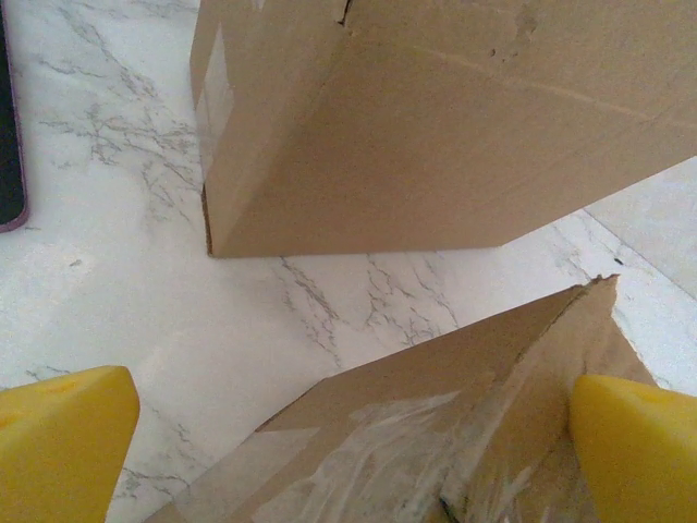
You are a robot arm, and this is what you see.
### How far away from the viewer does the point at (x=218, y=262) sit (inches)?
9.2

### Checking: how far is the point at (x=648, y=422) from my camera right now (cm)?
7.1

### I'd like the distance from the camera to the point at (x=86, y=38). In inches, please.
9.6

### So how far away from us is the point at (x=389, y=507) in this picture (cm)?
7.2

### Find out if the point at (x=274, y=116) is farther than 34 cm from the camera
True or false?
False.

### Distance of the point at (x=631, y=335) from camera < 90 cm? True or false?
True.

